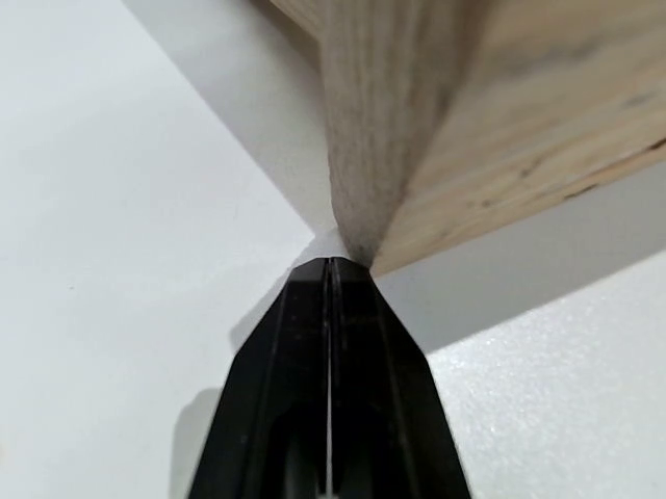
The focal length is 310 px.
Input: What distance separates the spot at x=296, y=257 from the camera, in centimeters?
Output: 9.9 centimeters
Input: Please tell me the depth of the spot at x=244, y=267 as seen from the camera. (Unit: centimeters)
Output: 9.9 centimeters
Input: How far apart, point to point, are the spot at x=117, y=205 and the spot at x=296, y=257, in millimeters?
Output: 69 millimeters
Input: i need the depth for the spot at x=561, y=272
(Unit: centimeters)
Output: 9.2 centimeters
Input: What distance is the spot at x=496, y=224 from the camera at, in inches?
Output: 3.7 inches
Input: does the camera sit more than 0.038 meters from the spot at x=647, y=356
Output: Yep
